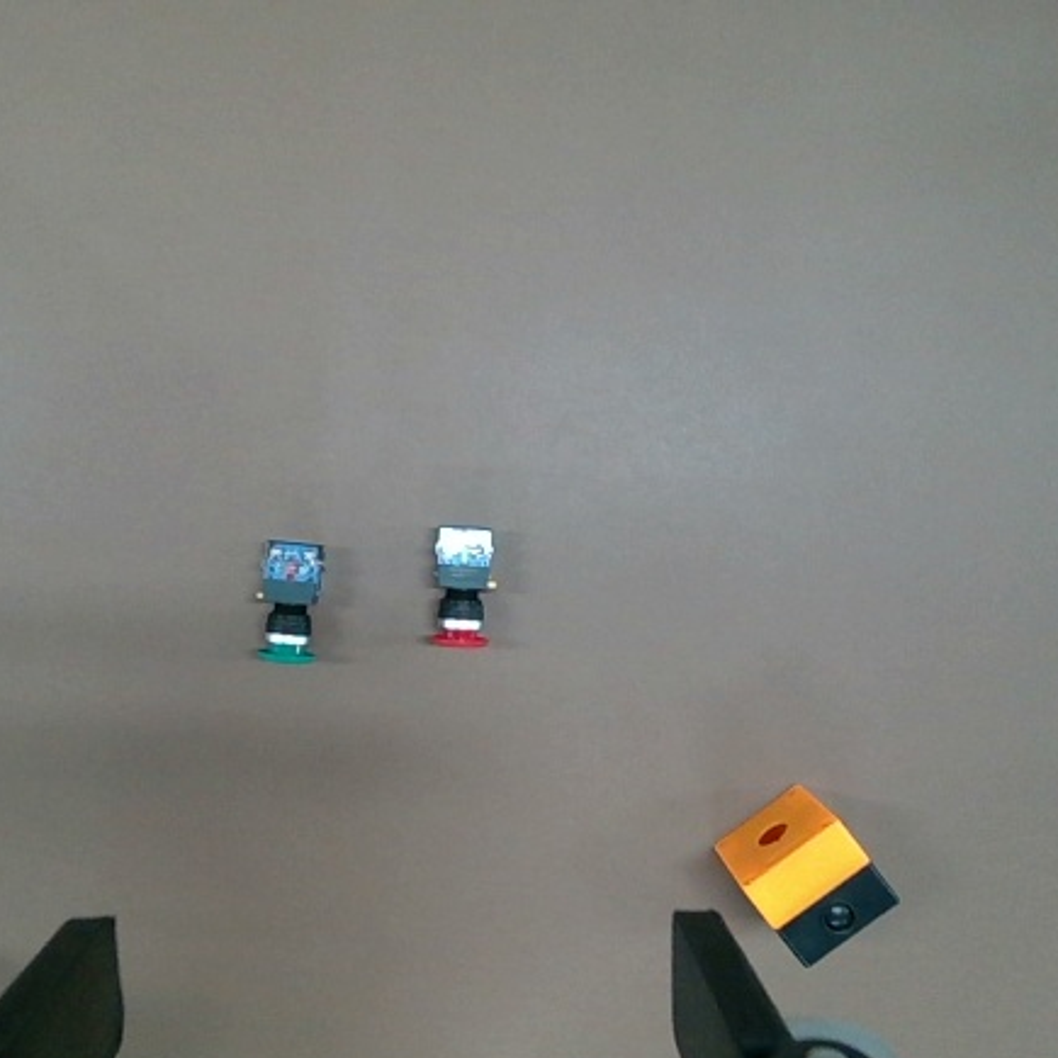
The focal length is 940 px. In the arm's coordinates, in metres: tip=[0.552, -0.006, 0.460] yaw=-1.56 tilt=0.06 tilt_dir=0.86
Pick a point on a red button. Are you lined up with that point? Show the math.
Red button: at (460, 592)
Spot straight below the gripper: (466, 630)
Gap right in the image: about -0.004 m
Gap up in the image: about 0.023 m
Image right, in the arm's axes = (cos(yaw), sin(yaw)) = (cos(-1.56), sin(-1.56)) = (0.011, -1.000)
Image up, in the arm's axes = (-sin(yaw), cos(yaw)) = (1.000, 0.011)
Move = gap right * image right + gap up * image up = -0.004 * (0.011, -1.000) + 0.023 * (1.000, 0.011) = (0.023, 0.004) m
Target = tip + move = (0.552, -0.006) + (0.023, 0.004) = (0.575, -0.002) m
Length of the move = sqrt(0.023^2 + 0.004^2) = 0.023 m
Lined up (within 0.02 m)? 0.023 >= 0.02, so no
